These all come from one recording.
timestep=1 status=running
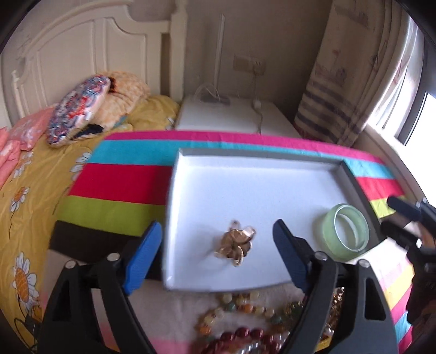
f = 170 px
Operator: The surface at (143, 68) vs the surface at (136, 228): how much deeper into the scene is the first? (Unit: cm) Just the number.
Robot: 51
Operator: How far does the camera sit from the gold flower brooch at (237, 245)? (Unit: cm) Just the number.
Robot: 15
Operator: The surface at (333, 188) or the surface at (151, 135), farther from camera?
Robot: surface at (151, 135)
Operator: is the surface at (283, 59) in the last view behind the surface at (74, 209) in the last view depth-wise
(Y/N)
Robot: Y.
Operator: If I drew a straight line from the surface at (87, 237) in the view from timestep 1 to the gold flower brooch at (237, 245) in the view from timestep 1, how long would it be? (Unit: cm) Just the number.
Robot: 17
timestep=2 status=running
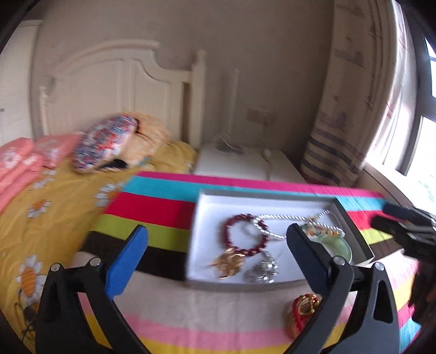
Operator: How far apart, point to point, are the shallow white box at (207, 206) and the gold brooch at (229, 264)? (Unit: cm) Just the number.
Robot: 12
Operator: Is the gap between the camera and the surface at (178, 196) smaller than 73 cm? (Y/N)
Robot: Y.
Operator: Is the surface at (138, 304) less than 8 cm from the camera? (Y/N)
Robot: N.
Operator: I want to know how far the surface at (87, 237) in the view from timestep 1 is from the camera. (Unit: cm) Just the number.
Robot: 14
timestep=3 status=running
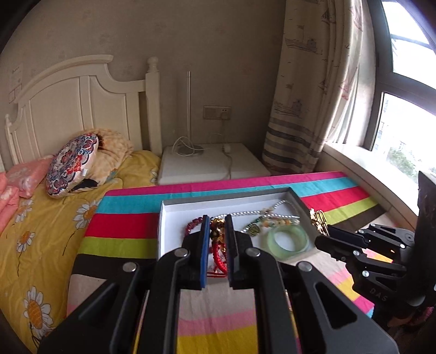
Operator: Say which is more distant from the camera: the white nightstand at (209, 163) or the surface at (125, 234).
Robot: white nightstand at (209, 163)
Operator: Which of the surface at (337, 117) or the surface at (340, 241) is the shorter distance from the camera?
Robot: surface at (340, 241)
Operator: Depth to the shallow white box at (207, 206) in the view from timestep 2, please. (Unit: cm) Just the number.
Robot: 29
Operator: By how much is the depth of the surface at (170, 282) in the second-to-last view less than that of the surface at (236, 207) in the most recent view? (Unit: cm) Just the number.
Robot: 18
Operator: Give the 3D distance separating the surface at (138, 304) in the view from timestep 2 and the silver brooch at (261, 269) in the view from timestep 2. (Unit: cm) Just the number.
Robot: 16
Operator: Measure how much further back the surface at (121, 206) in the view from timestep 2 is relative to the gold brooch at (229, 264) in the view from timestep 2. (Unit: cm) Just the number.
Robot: 8
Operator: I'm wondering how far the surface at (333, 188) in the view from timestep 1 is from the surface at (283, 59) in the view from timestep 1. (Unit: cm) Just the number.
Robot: 85
